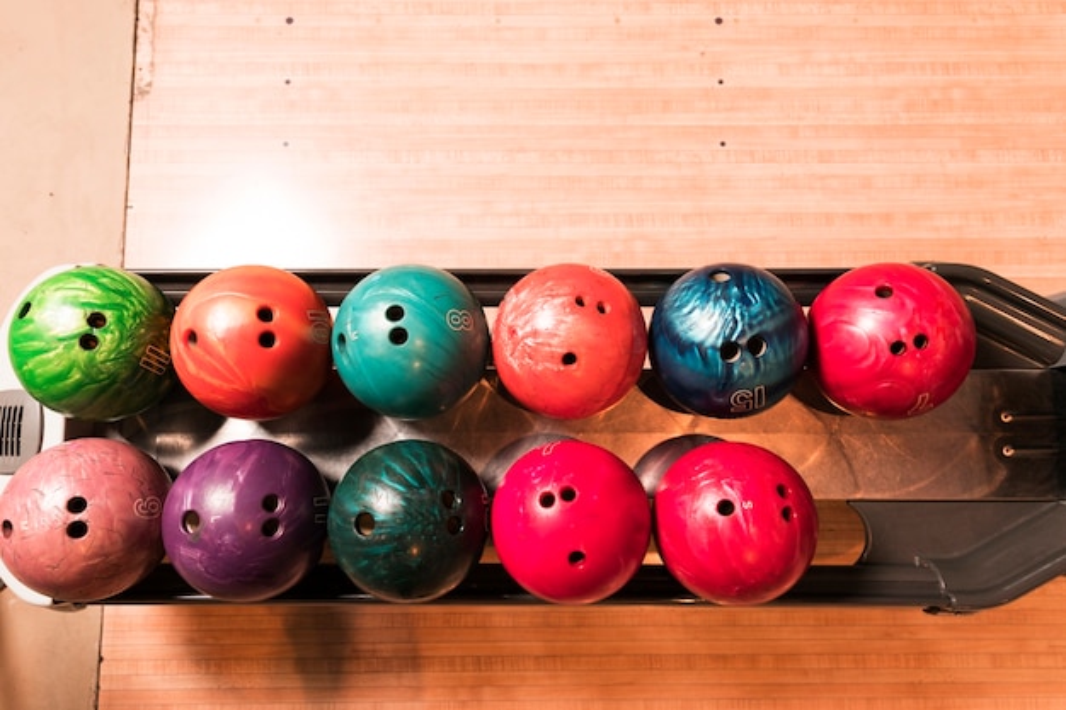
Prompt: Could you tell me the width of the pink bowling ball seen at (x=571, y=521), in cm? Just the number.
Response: 20.7

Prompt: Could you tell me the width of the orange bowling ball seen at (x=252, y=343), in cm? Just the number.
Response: 21.1

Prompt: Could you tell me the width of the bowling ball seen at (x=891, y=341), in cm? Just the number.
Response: 22.2

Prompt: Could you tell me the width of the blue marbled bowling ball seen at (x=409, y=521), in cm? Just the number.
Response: 21.3

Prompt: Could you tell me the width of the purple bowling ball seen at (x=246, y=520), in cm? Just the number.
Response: 22.5

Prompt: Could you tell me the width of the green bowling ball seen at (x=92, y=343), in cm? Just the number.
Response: 21.8

